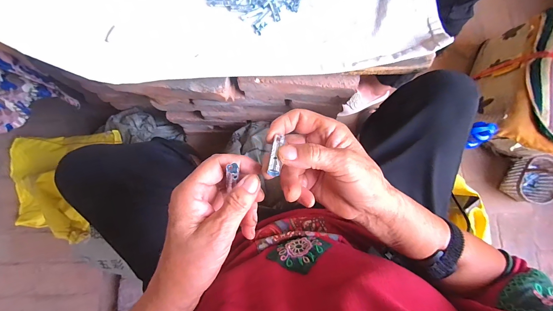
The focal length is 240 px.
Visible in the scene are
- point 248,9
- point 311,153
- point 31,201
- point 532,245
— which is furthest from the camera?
point 31,201

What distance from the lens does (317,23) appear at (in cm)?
44.2

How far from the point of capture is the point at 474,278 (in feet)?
0.851

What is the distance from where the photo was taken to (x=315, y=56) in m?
0.423

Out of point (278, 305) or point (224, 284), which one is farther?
point (224, 284)

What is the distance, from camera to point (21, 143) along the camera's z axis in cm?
101.0

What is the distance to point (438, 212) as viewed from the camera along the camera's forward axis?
1.252 ft

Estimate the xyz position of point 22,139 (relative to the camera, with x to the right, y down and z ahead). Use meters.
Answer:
(-1.046, -0.065, 1.006)

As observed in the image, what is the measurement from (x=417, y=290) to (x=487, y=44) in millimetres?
1138

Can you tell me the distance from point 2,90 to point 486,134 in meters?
1.142

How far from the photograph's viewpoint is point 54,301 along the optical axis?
39.43 inches

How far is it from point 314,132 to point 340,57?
0.810ft

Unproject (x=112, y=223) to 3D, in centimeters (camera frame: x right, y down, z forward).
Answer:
(-27.6, 11.4, 41.0)

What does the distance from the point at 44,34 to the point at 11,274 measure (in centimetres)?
116.5

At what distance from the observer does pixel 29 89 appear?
0.525 meters

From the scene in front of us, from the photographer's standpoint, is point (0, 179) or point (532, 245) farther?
point (0, 179)

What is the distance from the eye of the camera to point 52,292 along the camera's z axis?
995mm

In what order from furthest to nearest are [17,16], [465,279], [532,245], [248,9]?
1. [532,245]
2. [248,9]
3. [17,16]
4. [465,279]

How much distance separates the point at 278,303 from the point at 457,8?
64.1 cm

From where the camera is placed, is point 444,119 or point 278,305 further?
point 444,119

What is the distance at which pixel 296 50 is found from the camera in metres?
0.430

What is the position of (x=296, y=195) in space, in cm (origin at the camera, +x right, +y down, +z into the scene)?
(1.7, 3.3, 20.1)

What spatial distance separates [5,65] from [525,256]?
147.9 centimetres
